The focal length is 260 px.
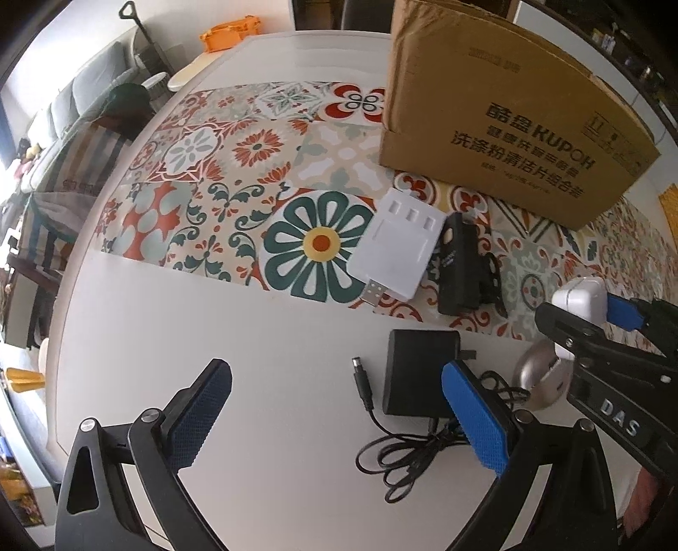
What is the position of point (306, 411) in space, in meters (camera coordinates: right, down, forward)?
(-0.019, 0.080, 0.157)

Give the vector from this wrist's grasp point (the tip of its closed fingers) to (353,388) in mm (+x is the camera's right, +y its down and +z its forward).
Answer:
(11, 30, 30)

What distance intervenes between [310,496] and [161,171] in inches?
13.60

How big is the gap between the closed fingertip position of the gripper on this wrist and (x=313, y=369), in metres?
0.042

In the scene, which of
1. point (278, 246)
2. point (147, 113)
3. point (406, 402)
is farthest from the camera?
point (147, 113)

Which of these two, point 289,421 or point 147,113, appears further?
point 147,113

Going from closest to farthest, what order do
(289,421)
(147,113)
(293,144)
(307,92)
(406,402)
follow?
(406,402) < (289,421) < (293,144) < (307,92) < (147,113)

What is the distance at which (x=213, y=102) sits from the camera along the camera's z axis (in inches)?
10.46

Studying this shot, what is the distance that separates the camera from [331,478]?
141mm

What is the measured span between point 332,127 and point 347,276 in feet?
0.542

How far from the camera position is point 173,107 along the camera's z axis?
275 mm

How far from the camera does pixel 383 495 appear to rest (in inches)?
5.33

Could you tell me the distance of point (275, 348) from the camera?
16.9 centimetres

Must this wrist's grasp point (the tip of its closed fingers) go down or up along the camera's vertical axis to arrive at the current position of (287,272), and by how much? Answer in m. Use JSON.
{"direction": "up", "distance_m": 0.046}

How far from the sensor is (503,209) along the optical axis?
0.655ft

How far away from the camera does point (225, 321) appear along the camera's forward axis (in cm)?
17.5

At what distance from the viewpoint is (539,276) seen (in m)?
0.179

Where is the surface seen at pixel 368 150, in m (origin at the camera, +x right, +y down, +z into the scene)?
(0.030, -0.130, 0.220)

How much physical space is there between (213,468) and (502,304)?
0.252 metres

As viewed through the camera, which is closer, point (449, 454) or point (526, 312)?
point (449, 454)

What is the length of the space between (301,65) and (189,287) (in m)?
0.360

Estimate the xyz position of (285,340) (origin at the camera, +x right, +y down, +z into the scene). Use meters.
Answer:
(-0.034, 0.035, 0.171)

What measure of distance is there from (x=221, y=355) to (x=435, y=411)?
0.145 metres

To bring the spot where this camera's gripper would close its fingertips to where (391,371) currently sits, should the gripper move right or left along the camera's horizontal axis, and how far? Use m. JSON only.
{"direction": "right", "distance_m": 0.031}

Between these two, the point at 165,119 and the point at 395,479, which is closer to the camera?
the point at 395,479

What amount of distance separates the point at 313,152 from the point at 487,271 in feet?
0.596

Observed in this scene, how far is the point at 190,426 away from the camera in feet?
0.225
